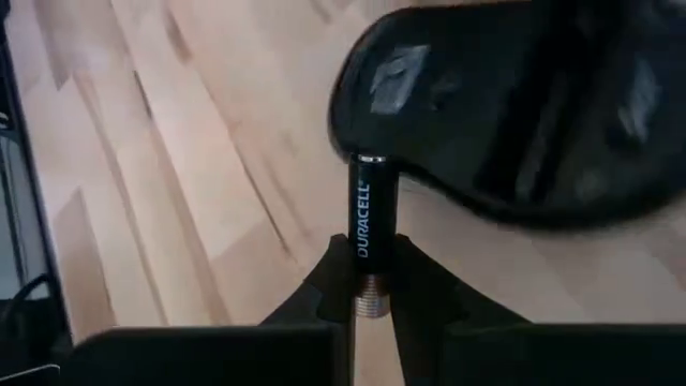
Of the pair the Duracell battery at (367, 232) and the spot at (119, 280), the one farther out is the spot at (119, 280).
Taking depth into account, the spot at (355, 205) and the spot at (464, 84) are 4 cm apart.
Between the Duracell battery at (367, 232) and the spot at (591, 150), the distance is 6 cm.
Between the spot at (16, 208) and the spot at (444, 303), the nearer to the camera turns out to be the spot at (444, 303).
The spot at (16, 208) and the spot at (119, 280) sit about 15 cm from each other.
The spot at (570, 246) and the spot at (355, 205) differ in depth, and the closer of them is the spot at (355, 205).
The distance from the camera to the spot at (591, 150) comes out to 8 cm.
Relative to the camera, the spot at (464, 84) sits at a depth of 9 cm.
